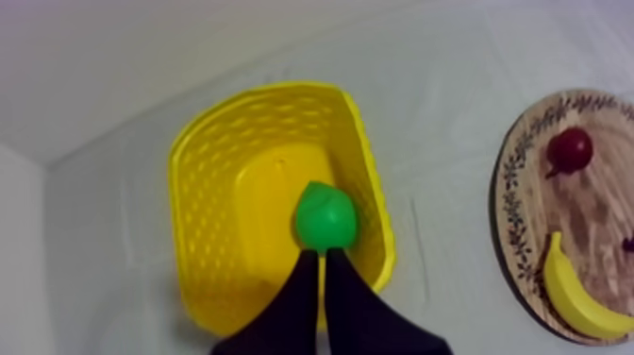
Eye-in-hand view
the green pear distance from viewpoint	36.3 centimetres
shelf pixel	Not in frame
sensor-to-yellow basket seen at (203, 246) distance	36.5 centimetres
